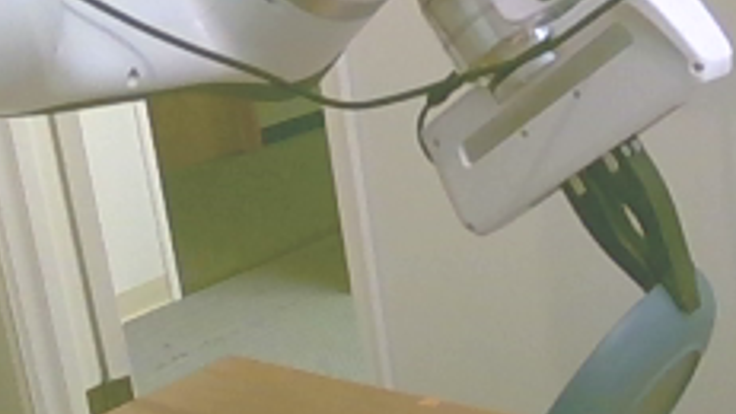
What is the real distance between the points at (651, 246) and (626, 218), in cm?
2.1
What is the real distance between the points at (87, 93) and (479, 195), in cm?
23.8
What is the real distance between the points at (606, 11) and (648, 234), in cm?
12.5
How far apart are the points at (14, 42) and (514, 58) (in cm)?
28.8
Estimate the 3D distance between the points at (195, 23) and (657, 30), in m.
0.254
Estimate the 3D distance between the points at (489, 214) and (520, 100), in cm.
7.6
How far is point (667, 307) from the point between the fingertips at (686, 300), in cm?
1.3
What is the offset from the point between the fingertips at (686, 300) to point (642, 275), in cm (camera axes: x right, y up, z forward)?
-2.5, 1.4, 0.1
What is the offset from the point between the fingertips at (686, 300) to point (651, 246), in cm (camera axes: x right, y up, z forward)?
-2.1, 3.0, -0.8
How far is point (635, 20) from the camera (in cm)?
64.9
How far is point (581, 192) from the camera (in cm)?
70.8
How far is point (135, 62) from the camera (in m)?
0.662
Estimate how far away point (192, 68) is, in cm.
69.2
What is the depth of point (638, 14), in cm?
64.5
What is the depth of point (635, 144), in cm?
68.8
